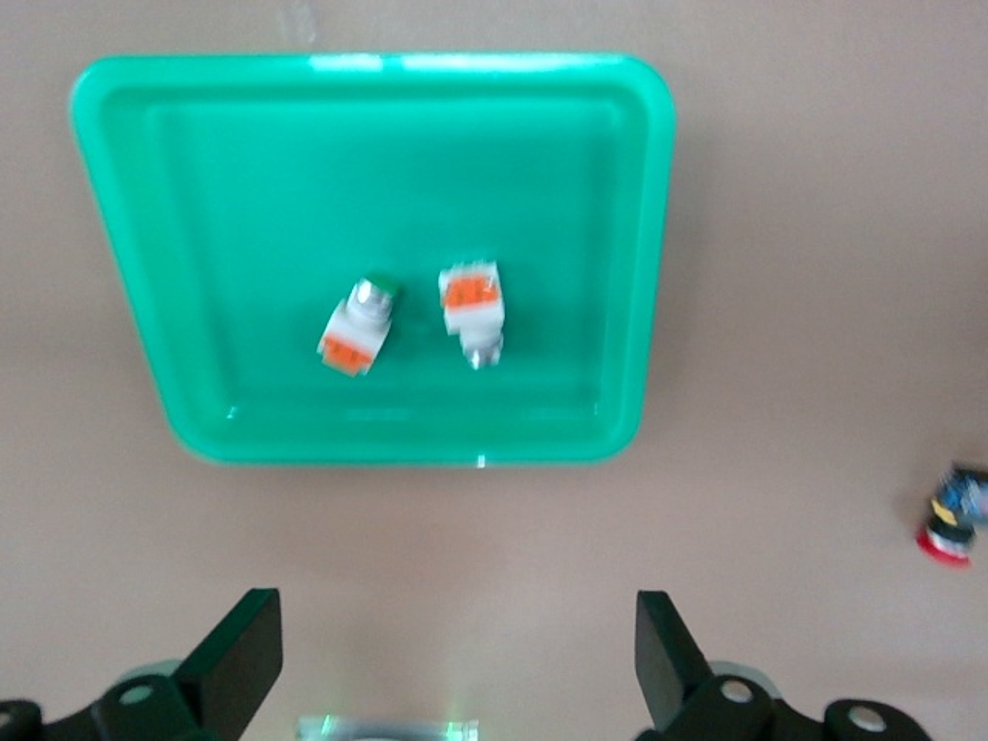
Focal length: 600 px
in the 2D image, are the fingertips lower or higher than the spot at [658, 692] higher
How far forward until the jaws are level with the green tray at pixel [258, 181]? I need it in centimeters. about 22.1 centimeters
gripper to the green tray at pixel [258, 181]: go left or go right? left
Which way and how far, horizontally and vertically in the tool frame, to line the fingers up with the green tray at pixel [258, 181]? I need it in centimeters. left: 13.9 centimeters and up: 16.5 centimeters
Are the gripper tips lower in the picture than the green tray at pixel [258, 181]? yes
